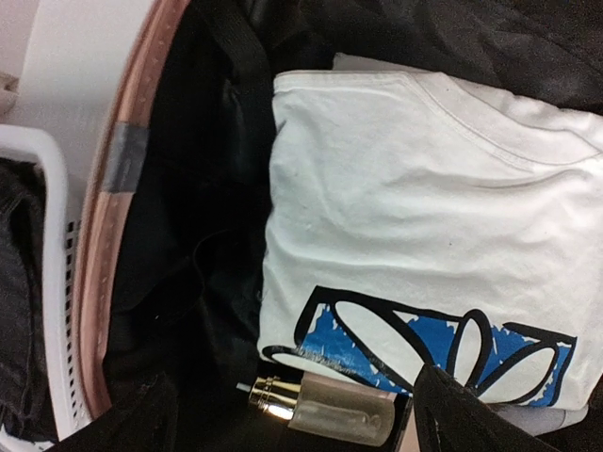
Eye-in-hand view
Which one is deeper in the image, pixel [36, 200] or pixel [224, 241]? Use a full sentence.
Of the pair pixel [224, 241] and pixel [36, 200], the one farther out is pixel [224, 241].
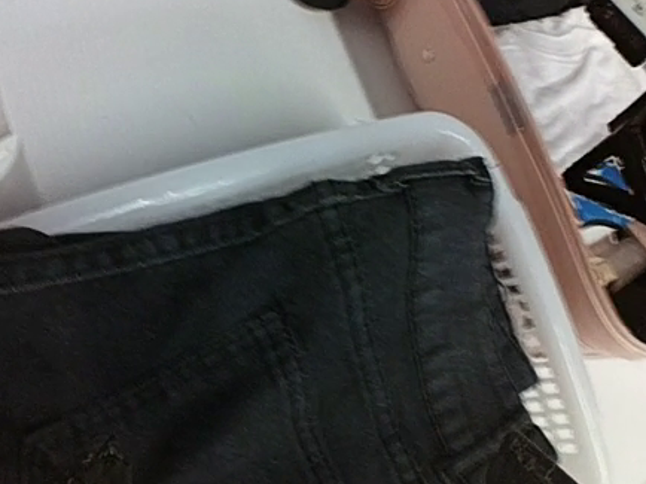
Which one is deeper in the image, pixel [2, 118] or the suitcase shell at [447, 34]? Use a full sentence.
Of the pair the suitcase shell at [447, 34] and pixel [2, 118], the one farther out is the suitcase shell at [447, 34].
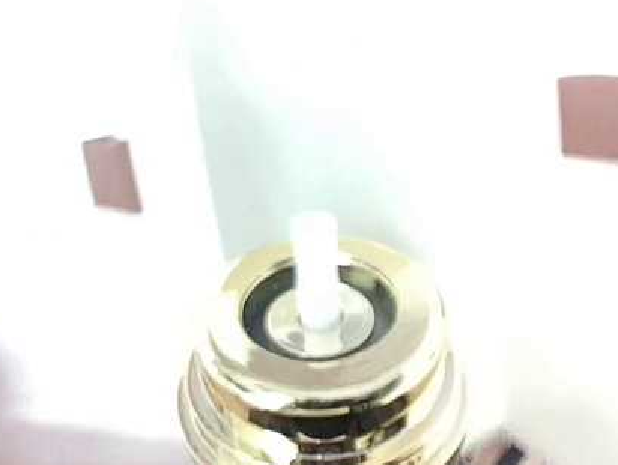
Which one is deeper in the image, pixel [339, 331] or pixel [3, 392]? Use a full sentence.
Of the pair pixel [3, 392] and pixel [339, 331], the one farther out is pixel [3, 392].
